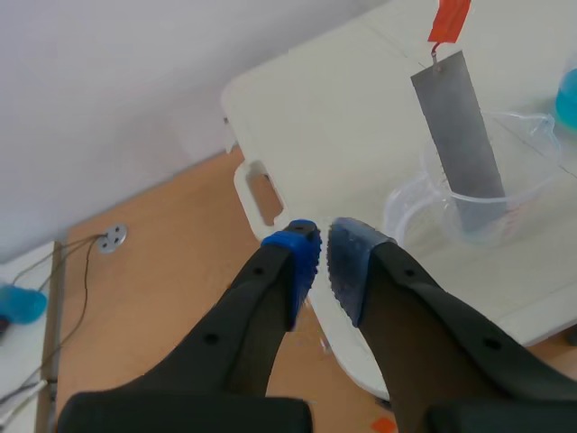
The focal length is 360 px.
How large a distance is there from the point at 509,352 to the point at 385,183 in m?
0.332

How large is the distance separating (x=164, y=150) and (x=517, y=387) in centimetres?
82.4

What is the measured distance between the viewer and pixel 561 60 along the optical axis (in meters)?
0.409

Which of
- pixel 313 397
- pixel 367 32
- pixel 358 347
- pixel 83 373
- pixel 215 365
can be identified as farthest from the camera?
pixel 83 373

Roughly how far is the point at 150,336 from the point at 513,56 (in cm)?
67.2

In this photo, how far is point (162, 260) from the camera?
2.259 ft

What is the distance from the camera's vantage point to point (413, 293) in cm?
7.7

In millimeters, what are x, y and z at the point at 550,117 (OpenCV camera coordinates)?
(271, -111, 368)

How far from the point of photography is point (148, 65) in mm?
655

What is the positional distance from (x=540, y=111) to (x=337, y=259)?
1.263ft

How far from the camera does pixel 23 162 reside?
27.10 inches

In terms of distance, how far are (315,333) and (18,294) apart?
57.3 centimetres

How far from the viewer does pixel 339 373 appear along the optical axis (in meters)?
0.487

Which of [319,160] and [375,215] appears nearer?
[375,215]

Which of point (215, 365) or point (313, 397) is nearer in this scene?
point (215, 365)

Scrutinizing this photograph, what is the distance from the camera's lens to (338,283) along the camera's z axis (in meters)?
0.118

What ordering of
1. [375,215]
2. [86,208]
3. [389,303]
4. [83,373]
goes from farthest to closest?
[86,208] > [83,373] > [375,215] > [389,303]

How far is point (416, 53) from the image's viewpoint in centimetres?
49.1

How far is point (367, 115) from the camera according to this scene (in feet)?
1.476

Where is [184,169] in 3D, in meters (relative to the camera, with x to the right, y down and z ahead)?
(-0.254, -0.129, 0.841)

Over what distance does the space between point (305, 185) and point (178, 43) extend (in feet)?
1.433

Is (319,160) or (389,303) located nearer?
(389,303)

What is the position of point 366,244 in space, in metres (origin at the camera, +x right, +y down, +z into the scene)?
(0.021, 0.006, 0.101)
